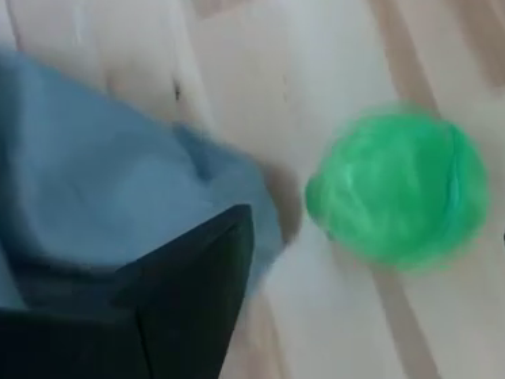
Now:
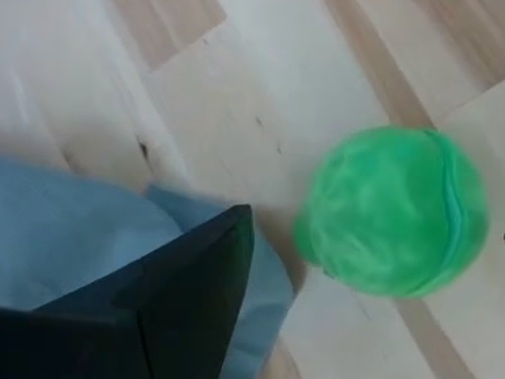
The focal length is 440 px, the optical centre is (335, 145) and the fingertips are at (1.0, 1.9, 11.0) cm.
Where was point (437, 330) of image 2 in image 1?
[408, 306]
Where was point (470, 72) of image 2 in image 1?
[482, 70]
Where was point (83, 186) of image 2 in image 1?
[120, 112]
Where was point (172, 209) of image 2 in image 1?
[191, 149]
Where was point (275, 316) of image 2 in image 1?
[264, 258]
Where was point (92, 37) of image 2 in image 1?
out of view
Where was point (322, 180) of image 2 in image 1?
[341, 145]
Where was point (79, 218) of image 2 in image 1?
[111, 138]
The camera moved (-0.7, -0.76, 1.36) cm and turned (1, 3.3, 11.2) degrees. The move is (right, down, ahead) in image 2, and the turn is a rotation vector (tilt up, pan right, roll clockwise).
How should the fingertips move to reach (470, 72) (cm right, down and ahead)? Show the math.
Match in image 1: (482, 70)
Lens distortion: small
Corrected for the turn = (482, 70) rotated by (-1, -3.3, -11.2) degrees = (438, 55)
Disparity in x = 438 - 470 = -32 px
Pixels from centre = 438 - 335 = 103 px
Depth = (focal length * move right - pixels from centre * move ahead) / disparity = (440 * (-0.7) - 103 * 1.36) / (-32) = (-308 - 140.08) / (-32) = -448.08 / (-32) = 14.0 cm
Right of the camera = (x - centre x) * depth / focal length = (470 - 335) * 14.0 / 440 = 4.3 cm
Down from the camera = (y - centre y) * depth / focal length = (72 - 145) * 14.0 / 440 = -2.3 cm
Offset = (right, down, depth) - fingertips = (4.3, -2.3, 14.0) - (1.0, 1.9, 11.0) = (3.3, -4.2, 3.0) cm
Between the fingers? no
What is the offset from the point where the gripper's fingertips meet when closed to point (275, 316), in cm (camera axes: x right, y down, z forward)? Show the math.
Match in image 1: (264, 258)
Lens distortion: small
Corrected for the turn = (264, 258) rotated by (-1, -3.3, -11.2) degrees = (262, 282)
Disparity in y = 282 - 316 = -34 px
Pixels from centre = 282 - 145 = 137 px
Depth = (focal length * move down - pixels from centre * move ahead) / disparity = (440 * (-0.76) - 137 * 1.36) / (-34) = (-334.4 - 186.32) / (-34) = -520.72 / (-34) = 15.3 cm
Right of the camera = (x - centre x) * depth / focal length = (275 - 335) * 15.3 / 440 = -2.1 cm
Down from the camera = (y - centre y) * depth / focal length = (316 - 145) * 15.3 / 440 = 5.9 cm
Offset = (right, down, depth) - fingertips = (-2.1, 5.9, 15.3) - (1.0, 1.9, 11.0) = (-3.1, 4.0, 4.3) cm
Between the fingers? no
